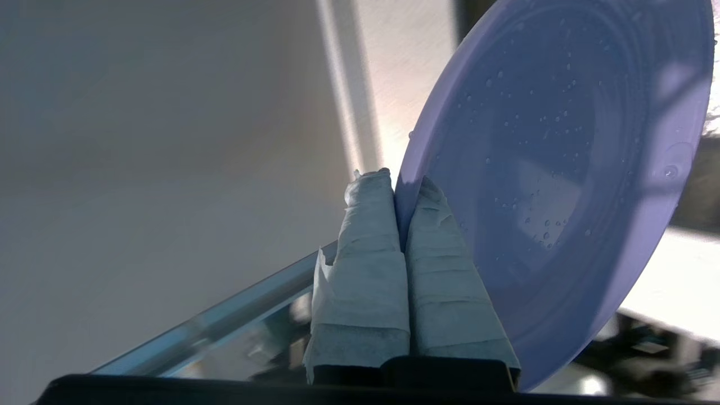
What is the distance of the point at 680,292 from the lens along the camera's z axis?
1.028 feet

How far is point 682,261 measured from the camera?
0.304 m

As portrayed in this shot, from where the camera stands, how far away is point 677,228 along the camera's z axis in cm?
29.9

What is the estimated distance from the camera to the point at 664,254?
0.312 meters

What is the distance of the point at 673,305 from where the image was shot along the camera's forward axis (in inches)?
12.63

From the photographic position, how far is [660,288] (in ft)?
1.061
